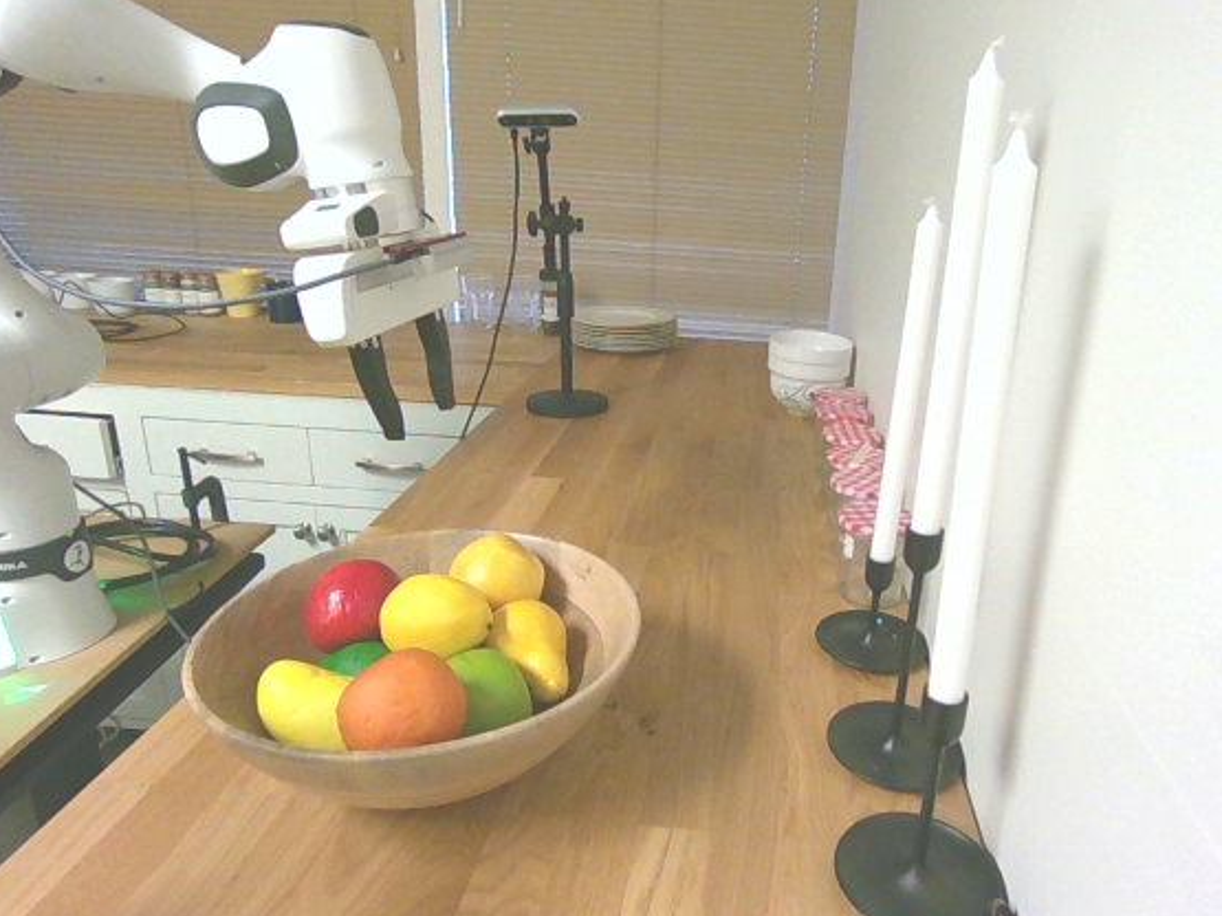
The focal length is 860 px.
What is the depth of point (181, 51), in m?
0.816
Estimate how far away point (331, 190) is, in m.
0.719
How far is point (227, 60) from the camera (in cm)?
82.4
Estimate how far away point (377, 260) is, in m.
0.742
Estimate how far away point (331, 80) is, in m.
0.692
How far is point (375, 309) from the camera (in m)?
0.737
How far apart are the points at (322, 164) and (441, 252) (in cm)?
14.5
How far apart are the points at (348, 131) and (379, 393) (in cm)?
21.9
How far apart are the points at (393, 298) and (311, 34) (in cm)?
21.5
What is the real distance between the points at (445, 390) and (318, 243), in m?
0.205
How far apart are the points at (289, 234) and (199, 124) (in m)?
0.132
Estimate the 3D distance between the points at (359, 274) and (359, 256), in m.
0.019
